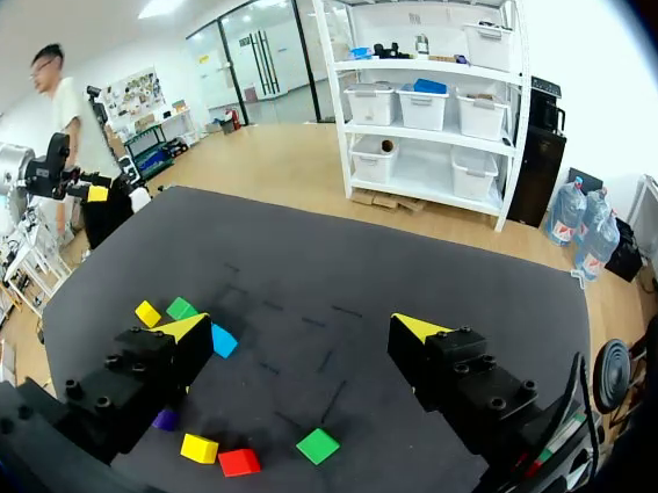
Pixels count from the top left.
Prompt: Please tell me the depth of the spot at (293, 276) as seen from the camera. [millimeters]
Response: Close to 382 mm.

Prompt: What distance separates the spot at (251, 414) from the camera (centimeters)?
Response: That's 22.9 cm.

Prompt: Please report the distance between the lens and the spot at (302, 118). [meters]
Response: Looks like 3.363 m.

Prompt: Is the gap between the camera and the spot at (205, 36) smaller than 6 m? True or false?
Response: True

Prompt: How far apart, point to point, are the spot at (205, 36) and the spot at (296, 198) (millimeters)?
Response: approx 3635 mm

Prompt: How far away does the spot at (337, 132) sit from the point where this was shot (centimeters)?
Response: Close to 289.9 cm.

